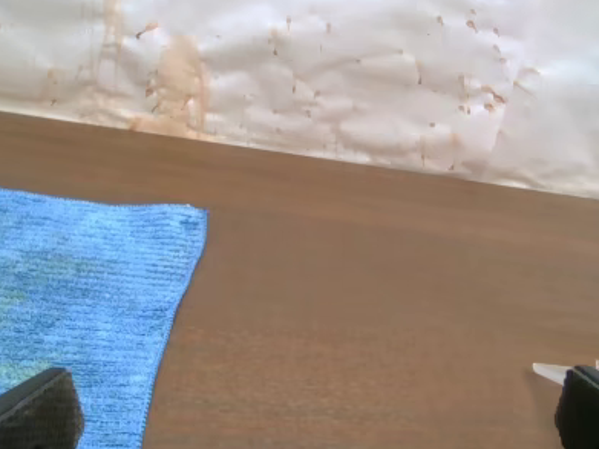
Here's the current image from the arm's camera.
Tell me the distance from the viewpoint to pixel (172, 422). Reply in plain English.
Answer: Somewhere near 277 millimeters.
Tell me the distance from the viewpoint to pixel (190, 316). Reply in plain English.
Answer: Somewhere near 349 millimeters.
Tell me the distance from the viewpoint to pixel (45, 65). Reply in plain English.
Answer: Somewhere near 569 millimeters.
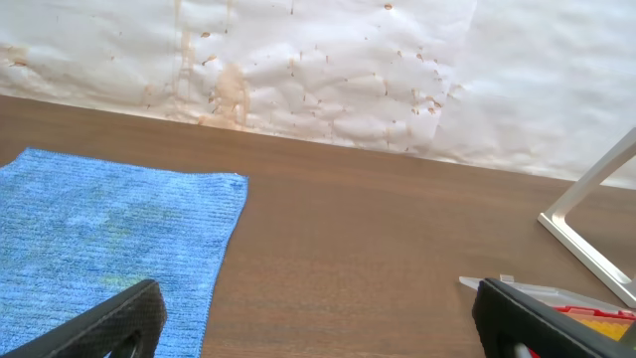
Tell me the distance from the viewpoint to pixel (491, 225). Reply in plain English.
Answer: Somewhere near 468 millimeters.
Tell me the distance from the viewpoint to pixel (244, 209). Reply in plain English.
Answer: Somewhere near 405 millimeters.
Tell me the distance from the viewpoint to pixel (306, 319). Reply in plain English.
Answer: Somewhere near 283 millimeters.
